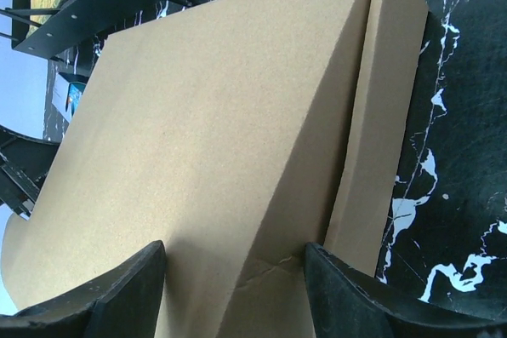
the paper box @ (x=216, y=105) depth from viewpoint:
16 cm
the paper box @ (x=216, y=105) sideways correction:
1 cm left
